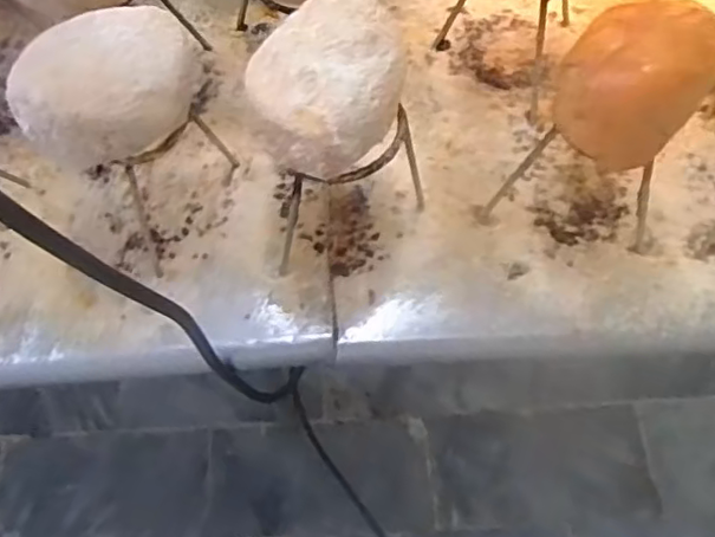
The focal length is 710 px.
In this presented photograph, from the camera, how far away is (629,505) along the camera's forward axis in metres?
1.42

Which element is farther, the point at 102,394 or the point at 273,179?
the point at 102,394

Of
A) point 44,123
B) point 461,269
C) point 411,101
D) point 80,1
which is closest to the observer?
point 44,123

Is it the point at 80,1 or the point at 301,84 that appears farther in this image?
the point at 80,1

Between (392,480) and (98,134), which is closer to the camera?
(98,134)

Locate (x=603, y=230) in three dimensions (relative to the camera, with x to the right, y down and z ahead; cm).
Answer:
(24.7, -4.1, 73.0)

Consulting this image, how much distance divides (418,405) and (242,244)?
33.56 inches

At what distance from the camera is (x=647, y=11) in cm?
53.8

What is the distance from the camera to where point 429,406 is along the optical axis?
1.48 metres

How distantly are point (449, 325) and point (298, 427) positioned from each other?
30.43 inches

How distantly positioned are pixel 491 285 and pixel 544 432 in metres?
0.80

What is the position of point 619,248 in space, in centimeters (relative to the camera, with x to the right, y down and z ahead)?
(26.0, -2.2, 72.2)

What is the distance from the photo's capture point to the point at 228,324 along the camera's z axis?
2.260 feet

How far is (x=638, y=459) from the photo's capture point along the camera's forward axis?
1.44 metres

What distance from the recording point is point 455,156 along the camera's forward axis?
764 mm

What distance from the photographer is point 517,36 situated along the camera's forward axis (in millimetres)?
833

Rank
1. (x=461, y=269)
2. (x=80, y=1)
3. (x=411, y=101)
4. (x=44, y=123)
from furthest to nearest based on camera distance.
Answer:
(x=411, y=101) → (x=461, y=269) → (x=80, y=1) → (x=44, y=123)

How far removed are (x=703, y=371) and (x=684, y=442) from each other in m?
0.14

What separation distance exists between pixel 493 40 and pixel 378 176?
23.1cm

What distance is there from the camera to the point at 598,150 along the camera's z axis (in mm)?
558

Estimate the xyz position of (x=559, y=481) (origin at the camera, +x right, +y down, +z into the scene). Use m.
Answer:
(0.379, 0.397, 1.406)

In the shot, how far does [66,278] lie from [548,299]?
48.1 cm

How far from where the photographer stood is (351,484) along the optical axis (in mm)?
1370
